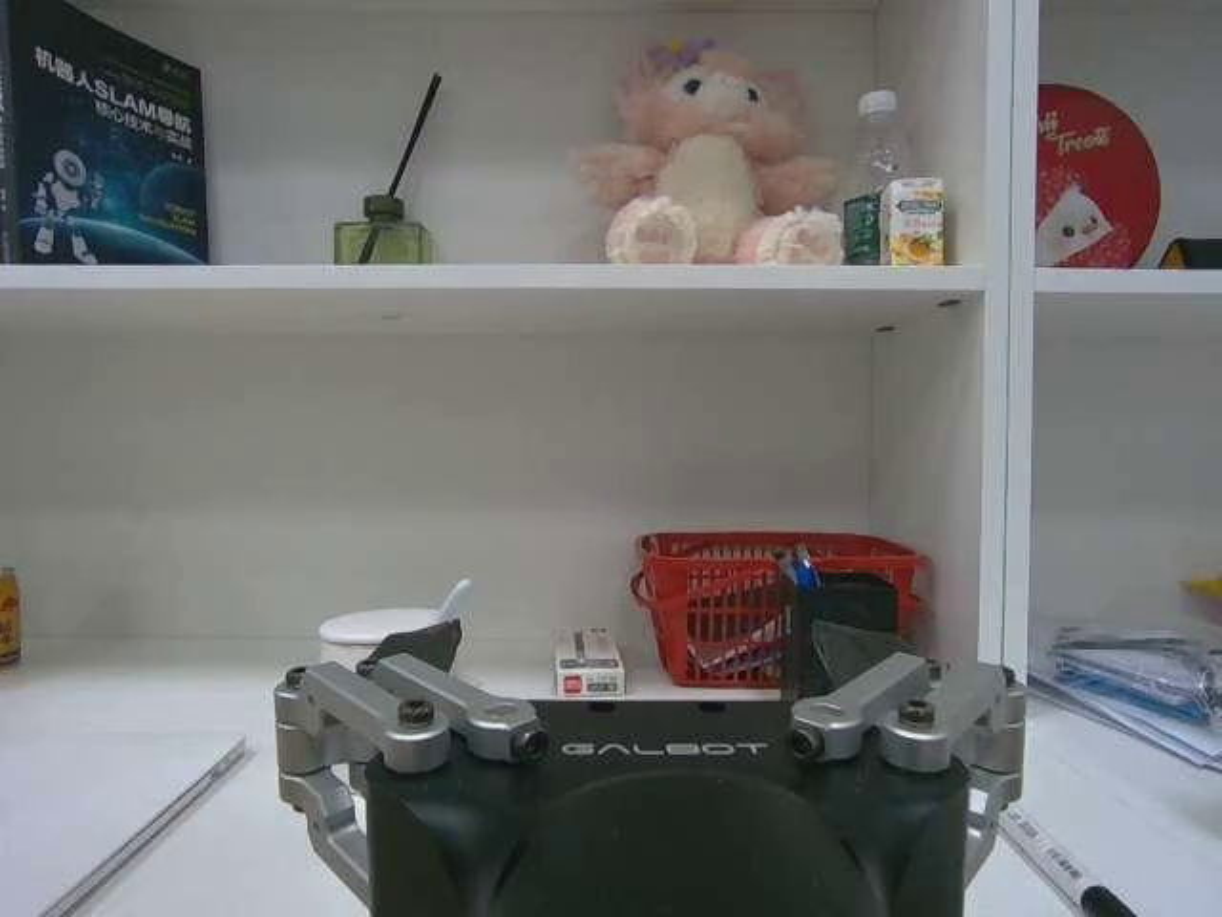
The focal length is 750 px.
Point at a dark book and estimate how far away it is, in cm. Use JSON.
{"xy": [104, 186], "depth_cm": 66.0}
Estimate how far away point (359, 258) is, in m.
0.739
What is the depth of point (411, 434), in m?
0.779
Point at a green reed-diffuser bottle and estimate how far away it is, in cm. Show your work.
Location: (405, 243)
Edge pixels: (334, 230), (424, 228)
Size in the image = √((424 - 334)² + (230 - 228)²) = 90 px
Real size ≈ 8.9 cm
Distance = focal length · real size / size in the image = 750 · 8.9 / 90 = 74.2 cm
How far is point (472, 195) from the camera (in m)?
0.772
